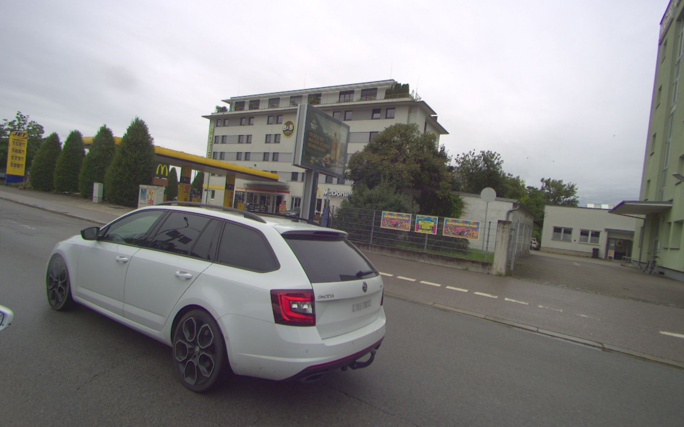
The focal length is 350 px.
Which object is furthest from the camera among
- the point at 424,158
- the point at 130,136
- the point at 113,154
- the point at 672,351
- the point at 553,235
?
the point at 553,235

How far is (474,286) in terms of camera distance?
9690mm

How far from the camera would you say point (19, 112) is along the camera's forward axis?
41545 mm

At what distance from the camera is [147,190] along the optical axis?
21.5 metres

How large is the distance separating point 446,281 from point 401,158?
26.0 ft

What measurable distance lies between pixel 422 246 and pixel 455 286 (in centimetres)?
464

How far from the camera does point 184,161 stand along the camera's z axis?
36985 mm

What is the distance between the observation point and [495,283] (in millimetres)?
10226

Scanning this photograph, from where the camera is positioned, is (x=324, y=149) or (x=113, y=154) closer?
(x=324, y=149)

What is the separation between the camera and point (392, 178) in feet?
56.6

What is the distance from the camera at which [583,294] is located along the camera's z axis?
961 cm

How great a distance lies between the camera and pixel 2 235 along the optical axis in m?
9.24

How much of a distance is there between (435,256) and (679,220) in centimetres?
1503

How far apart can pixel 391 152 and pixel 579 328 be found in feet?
39.3

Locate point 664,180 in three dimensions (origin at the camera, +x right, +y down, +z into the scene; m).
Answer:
(20.93, -2.64, 22.91)

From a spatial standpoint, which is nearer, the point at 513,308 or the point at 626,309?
the point at 513,308

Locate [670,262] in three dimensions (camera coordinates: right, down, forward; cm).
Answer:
(1731, 201, 1861)

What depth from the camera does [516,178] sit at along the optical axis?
4273cm

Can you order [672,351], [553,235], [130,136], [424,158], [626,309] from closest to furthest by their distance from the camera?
[672,351] < [626,309] < [424,158] < [130,136] < [553,235]

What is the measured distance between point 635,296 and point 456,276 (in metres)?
4.94

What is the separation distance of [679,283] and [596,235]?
87.2 feet

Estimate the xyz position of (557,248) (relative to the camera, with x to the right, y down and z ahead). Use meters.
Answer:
(24.35, 2.76, 39.98)

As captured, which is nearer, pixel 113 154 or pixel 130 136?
pixel 130 136
